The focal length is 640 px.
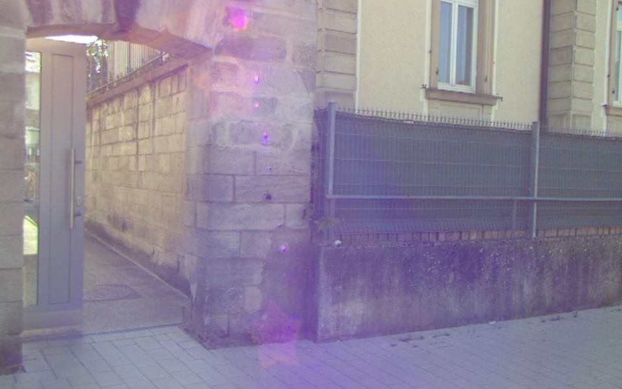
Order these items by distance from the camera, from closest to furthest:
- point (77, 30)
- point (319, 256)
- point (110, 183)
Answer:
point (77, 30) → point (319, 256) → point (110, 183)

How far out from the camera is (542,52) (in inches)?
453

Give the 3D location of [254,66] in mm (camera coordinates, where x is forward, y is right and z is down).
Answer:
(4858, -447, -941)

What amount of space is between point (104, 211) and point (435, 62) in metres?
6.06

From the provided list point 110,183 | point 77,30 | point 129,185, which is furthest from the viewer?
point 110,183

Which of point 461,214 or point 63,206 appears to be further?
point 461,214

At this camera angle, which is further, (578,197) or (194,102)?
(578,197)

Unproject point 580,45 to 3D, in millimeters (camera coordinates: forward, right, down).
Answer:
(11432, 4687, -2505)

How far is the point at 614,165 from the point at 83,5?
6.02 m

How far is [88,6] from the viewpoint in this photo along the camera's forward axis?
419cm

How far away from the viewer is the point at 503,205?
6.51 meters

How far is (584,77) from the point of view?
11.5m

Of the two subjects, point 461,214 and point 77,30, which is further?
point 461,214

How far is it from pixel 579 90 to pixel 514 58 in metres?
1.27

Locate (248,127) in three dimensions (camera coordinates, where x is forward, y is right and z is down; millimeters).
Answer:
(4863, -492, -492)

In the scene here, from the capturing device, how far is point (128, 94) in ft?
27.2

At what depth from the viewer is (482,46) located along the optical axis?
10.8 metres

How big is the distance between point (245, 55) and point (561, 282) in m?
4.10

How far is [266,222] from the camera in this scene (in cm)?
500

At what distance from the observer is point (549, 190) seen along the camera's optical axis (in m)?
6.90

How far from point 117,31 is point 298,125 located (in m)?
1.55

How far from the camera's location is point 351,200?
5489 millimetres

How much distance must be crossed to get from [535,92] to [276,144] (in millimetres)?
7967
